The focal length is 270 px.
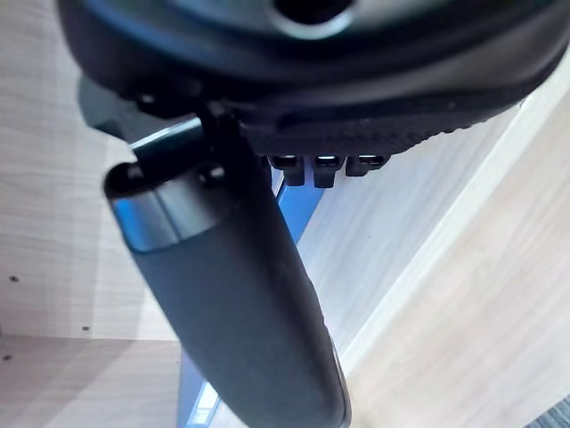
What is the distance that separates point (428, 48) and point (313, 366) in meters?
0.082

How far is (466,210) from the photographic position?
110 millimetres

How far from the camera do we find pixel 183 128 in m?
0.051

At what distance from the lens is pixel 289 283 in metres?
0.070

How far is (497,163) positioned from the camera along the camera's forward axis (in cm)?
9.9

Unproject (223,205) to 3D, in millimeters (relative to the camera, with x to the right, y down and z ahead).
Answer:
(-14, -2, 55)

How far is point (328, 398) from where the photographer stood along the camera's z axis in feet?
0.289

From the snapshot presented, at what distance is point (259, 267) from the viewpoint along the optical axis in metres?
0.063

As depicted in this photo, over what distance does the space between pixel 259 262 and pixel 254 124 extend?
3.1 centimetres

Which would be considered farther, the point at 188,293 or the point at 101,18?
the point at 188,293

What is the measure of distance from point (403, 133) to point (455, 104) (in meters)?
0.012

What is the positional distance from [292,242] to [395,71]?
0.046 m

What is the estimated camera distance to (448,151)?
116 mm

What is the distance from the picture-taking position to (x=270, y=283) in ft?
0.216

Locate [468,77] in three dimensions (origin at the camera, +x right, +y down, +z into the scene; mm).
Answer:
(31, -25, 47)

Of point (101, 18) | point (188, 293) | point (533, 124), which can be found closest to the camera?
point (101, 18)

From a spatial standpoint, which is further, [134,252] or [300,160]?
[300,160]

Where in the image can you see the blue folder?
(297, 203)
